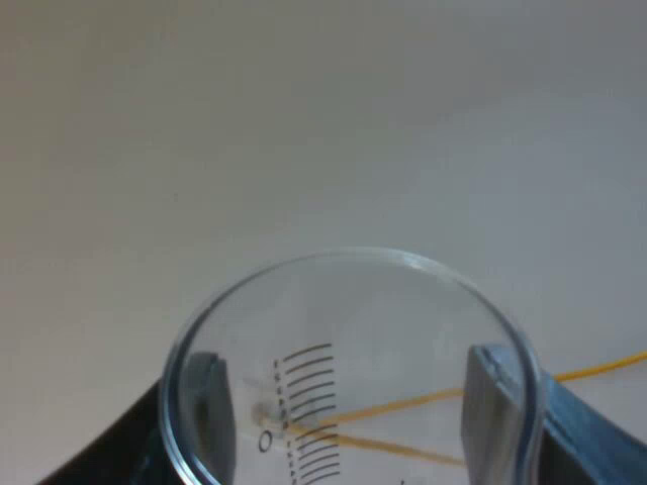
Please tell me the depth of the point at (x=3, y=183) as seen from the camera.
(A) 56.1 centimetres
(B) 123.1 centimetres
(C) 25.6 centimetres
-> (A) 56.1 centimetres
